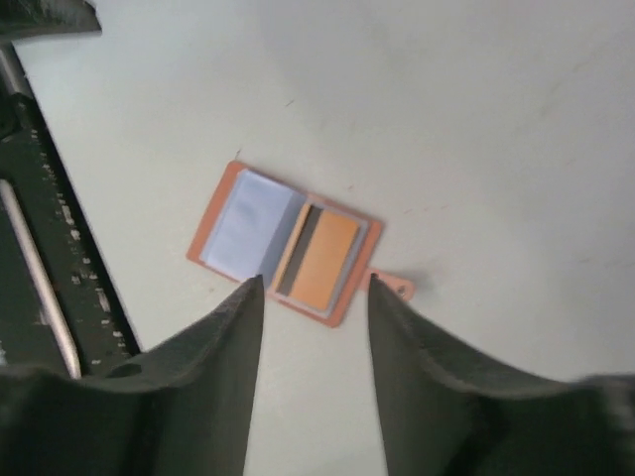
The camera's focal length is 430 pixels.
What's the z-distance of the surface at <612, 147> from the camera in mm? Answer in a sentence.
From where the picture was taken, the surface at <612, 147> is about 375 mm away.

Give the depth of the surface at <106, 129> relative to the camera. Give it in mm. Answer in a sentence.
From the lens, the surface at <106, 129> is about 443 mm away.

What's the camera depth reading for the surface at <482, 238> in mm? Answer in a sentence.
In this image, the depth of the surface at <482, 238> is roughly 379 mm.

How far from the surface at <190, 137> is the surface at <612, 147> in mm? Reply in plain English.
Straight-line distance, the surface at <612, 147> to the surface at <190, 137>: 394 mm.

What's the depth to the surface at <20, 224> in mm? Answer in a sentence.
Seen from the camera, the surface at <20, 224> lies at a depth of 437 mm.

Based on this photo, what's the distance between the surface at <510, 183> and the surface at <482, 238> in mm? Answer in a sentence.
The distance separating the surface at <510, 183> and the surface at <482, 238> is roughly 56 mm.

